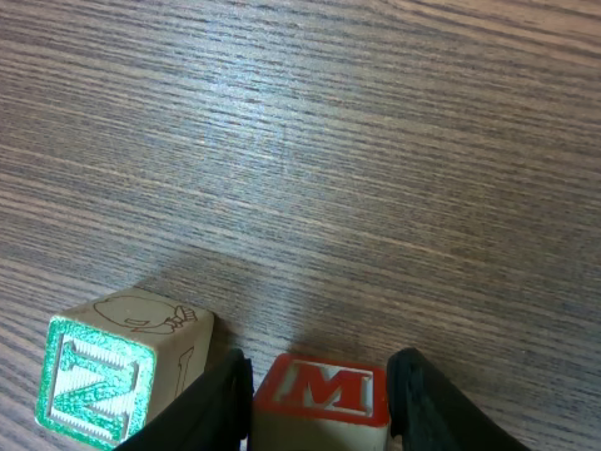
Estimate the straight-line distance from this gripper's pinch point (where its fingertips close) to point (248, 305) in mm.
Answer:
34

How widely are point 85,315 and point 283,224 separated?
0.055m

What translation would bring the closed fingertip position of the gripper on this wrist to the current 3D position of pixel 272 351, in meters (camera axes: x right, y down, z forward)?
(-0.013, 0.003, 0.024)

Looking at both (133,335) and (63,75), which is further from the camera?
(63,75)

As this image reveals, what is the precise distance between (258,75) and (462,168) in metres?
0.061

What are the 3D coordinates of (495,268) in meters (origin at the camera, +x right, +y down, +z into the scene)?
(0.051, 0.011, 0.103)

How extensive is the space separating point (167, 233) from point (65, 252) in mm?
37

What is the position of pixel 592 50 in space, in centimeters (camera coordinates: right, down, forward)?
(7.1, -4.3, 9.4)

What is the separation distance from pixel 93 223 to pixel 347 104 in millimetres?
87

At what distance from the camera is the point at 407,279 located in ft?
0.356

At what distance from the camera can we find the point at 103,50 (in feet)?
0.414

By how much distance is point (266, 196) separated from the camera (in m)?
0.117

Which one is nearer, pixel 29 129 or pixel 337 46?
pixel 337 46

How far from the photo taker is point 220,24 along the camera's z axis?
11.7 cm

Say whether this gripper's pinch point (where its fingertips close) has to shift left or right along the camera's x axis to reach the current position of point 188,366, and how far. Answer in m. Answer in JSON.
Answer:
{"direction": "left", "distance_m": 0.035}

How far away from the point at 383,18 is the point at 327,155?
0.127ft

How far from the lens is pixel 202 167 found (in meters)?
0.121

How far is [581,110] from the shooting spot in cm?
9.5

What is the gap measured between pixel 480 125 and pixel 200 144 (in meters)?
0.077

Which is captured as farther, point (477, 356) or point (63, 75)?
point (63, 75)

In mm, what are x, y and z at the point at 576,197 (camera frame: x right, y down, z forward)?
(69, -7, 97)

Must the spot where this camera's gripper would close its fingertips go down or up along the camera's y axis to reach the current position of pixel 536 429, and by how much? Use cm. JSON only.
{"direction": "down", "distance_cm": 2.0}

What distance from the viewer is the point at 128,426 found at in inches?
3.83

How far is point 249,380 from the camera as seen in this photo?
102 mm

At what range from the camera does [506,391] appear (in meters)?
0.104
